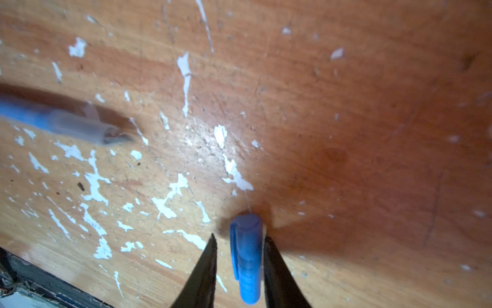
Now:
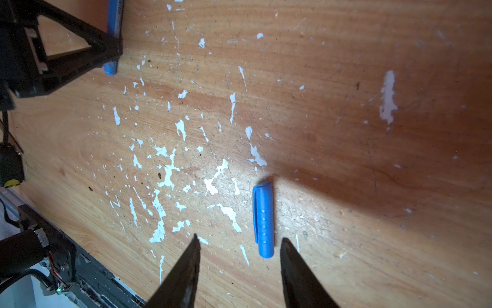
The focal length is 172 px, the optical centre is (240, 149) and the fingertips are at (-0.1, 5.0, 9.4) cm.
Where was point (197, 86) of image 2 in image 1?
[104, 32]
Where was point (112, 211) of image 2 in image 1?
[30, 221]
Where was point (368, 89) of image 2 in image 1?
[488, 71]
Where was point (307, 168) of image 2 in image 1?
[321, 201]
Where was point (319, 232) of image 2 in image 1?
[325, 274]
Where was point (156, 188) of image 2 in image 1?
[83, 201]
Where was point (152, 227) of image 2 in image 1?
[92, 244]
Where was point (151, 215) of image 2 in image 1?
[86, 232]
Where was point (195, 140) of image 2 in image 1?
[125, 139]
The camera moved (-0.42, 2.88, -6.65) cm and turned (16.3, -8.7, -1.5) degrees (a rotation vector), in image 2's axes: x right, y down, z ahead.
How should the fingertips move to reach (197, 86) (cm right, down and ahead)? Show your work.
Same point in image 1: (104, 32)
Lens distortion: small
Without the rotation = (104, 32) rotated by (-16.3, 8.7, 1.5) degrees = (157, 98)
Parallax in x = 157 - 197 = -40 px
Pixels from centre = 157 - 240 = -83 px
Depth = (focal length * move right - pixels from centre * move ahead) / parallax = (172 * (-0.42) - (-83) * (-6.65)) / (-40) = (-72.24 - 551.95) / (-40) = -624.19 / (-40) = 15.6 cm
Right of the camera ~ -3.8 cm
Down from the camera ~ -5.3 cm
From the fingertips = (right, down, depth) - fingertips = (-3.8, -5.3, 15.6) - (-0.1, 5.0, 9.4) = (-3.7, -10.3, 6.2) cm
Would closing now pinch that exact spot? no
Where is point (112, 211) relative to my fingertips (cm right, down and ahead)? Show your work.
Same point in image 1: (30, 221)
Lens distortion: small
Without the rotation = (30, 221) rotated by (-16.3, 8.7, 1.5) degrees = (58, 263)
Parallax in x = 58 - 112 = -54 px
Pixels from centre = 58 - 240 = -182 px
Depth = (focal length * move right - pixels from centre * move ahead) / parallax = (172 * (-0.42) - (-182) * (-6.65)) / (-54) = (-72.24 - 1210.3) / (-54) = -1282.54 / (-54) = 23.8 cm
Right of the camera ~ -17.8 cm
Down from the camera ~ 8.0 cm
From the fingertips = (right, down, depth) - fingertips = (-17.8, 8.0, 23.8) - (-0.1, 5.0, 9.4) = (-17.7, 3.0, 14.4) cm
Would closing now pinch that exact spot? no
